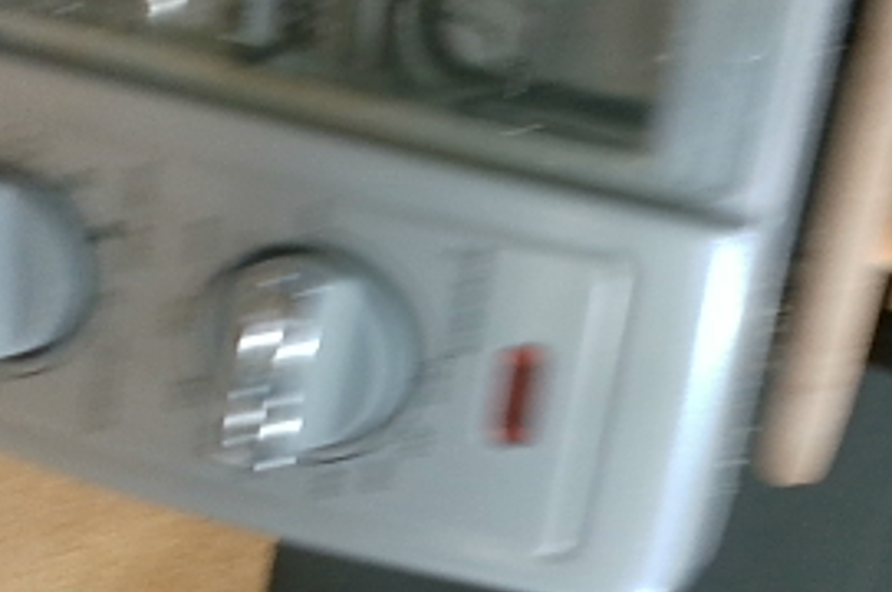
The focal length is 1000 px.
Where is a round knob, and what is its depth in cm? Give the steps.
Position in the image: (44, 284)
Edge pixels: (42, 185), (42, 350)
Size in the image = 350 - 185 = 165 px
Physical size ~ 3.0 cm
Depth = focal length * physical size / size in the image = 1000 * 3.0 / 165 = 18.2 cm
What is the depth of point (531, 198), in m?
0.177
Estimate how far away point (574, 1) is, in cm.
18.2
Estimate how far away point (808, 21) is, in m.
0.178
